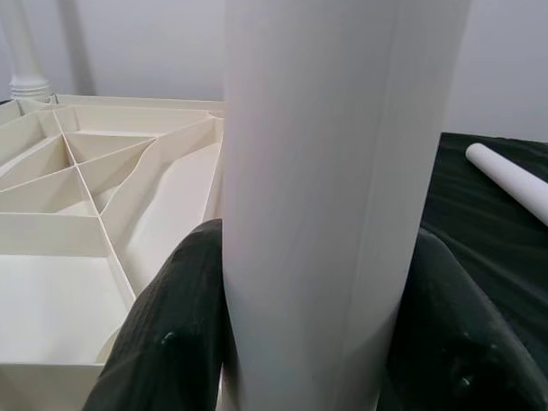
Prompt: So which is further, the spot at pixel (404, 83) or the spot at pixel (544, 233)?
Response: the spot at pixel (544, 233)

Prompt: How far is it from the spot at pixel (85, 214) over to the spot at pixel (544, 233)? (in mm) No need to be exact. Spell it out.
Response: three hundred seventy-six millimetres

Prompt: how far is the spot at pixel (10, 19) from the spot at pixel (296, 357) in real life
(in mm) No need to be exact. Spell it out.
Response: six hundred six millimetres

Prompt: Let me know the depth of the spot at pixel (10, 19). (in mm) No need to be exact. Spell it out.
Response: four hundred seventy-two millimetres

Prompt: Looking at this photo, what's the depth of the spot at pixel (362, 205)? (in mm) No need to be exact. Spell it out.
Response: fifty-five millimetres

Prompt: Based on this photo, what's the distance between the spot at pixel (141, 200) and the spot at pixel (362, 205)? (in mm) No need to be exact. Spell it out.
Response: two hundred seventy-five millimetres

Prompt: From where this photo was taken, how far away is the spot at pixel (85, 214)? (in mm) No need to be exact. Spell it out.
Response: two hundred eighty-nine millimetres

